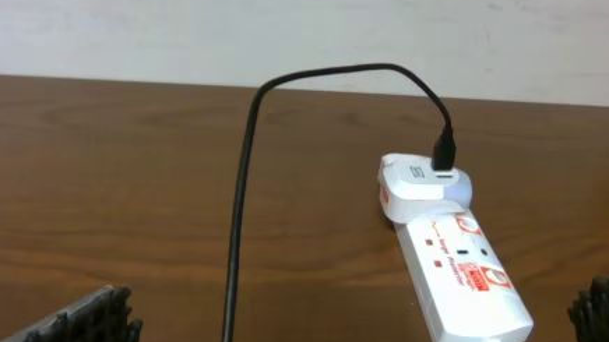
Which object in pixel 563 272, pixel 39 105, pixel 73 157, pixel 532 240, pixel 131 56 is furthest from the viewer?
pixel 131 56

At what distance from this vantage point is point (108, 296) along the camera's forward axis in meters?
0.095

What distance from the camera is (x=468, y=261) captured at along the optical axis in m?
0.311

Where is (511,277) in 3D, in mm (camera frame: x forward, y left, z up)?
(337, -160, -82)

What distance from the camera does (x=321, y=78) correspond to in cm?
61.7

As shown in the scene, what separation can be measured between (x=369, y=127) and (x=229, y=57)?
207 millimetres

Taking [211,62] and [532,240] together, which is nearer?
[532,240]

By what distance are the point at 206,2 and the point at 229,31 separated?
0.044m

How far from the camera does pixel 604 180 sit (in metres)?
0.460

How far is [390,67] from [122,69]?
348mm

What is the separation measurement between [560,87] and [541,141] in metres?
0.164

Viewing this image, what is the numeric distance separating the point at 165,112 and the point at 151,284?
27.3cm

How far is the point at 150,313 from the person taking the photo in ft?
0.988

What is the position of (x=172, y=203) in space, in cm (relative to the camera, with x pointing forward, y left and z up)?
(39.8, 11.1, -2.7)

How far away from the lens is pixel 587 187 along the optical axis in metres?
0.448

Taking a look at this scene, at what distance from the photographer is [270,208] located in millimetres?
397

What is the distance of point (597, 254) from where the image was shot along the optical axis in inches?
14.27

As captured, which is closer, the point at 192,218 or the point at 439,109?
the point at 192,218

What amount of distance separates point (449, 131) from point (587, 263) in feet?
0.530

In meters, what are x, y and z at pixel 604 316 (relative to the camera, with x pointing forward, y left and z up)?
(0.078, -0.054, -0.026)

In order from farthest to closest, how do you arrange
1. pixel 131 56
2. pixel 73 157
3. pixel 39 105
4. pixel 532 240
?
1. pixel 131 56
2. pixel 39 105
3. pixel 73 157
4. pixel 532 240

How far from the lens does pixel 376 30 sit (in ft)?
1.911
